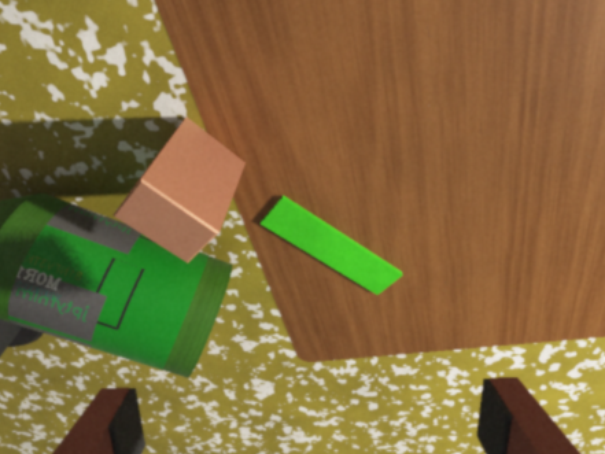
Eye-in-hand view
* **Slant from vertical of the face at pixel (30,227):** 16°
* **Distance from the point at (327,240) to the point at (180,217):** 10.1cm
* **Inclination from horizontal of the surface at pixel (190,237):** 0°
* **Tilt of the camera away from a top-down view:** 38°
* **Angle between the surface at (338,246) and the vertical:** 90°
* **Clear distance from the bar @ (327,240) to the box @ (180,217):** 2.8cm
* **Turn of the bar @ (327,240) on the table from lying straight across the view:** 36°
